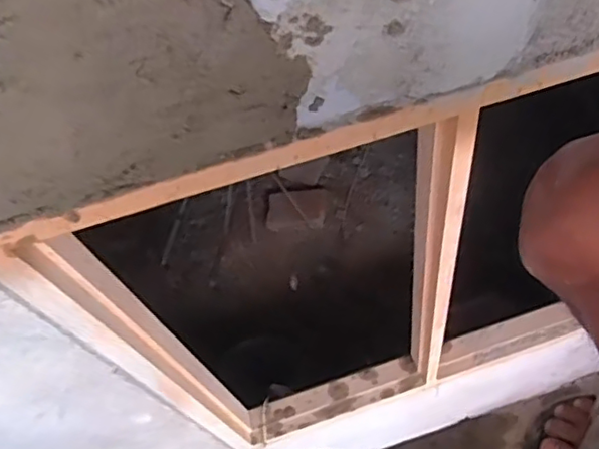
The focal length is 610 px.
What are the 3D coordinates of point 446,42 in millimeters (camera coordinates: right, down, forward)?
(151, -186, 611)

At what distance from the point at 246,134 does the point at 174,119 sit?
0.080 meters

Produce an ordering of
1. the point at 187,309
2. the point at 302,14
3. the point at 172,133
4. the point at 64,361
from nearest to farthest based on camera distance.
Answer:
the point at 302,14, the point at 172,133, the point at 64,361, the point at 187,309

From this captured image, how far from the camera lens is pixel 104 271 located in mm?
958

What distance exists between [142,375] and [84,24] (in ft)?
2.470

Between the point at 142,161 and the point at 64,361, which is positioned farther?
the point at 64,361

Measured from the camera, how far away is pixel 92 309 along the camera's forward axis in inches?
35.40

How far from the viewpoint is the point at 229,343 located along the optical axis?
2.739 metres

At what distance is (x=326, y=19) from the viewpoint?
56.2 centimetres

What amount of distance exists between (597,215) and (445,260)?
79.1 centimetres

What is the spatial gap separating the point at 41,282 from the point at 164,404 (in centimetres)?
56.4

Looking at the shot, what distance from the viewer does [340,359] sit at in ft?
8.747

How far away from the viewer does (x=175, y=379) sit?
1203 millimetres

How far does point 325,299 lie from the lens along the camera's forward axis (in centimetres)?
278.0

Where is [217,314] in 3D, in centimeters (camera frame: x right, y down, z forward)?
(-35.5, 40.4, 280.6)

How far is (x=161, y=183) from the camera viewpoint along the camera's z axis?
0.682 metres

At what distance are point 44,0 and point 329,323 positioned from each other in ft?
7.751

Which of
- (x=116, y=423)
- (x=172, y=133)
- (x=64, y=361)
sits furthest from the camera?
(x=116, y=423)

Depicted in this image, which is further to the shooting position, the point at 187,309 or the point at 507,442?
the point at 187,309

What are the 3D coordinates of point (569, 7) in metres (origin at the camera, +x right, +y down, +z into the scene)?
(0.289, -0.233, 0.625)

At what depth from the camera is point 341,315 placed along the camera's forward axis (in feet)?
8.959

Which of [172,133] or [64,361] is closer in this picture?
[172,133]

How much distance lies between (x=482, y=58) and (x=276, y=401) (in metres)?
1.427
